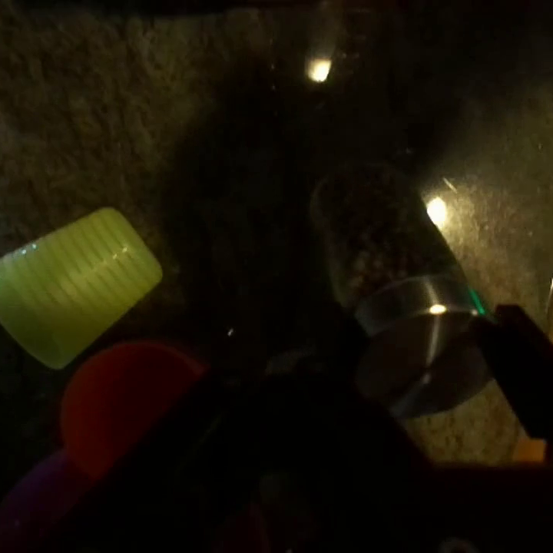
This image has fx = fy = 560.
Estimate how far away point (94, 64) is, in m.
0.39
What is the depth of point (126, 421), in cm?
31.4
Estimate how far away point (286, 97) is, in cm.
39.5
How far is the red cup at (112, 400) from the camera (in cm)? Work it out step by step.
True size ≈ 7.4 cm
Edges: (64, 449), (167, 345)
Apparent size = √((167 − 64)² + (449 − 345)²) = 146 px
Depth = focal length × true size / apparent size = 560 × 7.4 / 146 = 28.4 cm
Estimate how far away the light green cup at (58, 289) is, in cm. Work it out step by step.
True size ≈ 9.6 cm
Edges: (6, 329), (135, 232)
Apparent size = √((135 − 6)² + (329 − 232)²) = 161 px
Depth = focal length × true size / apparent size = 560 × 9.6 / 161 = 33.4 cm
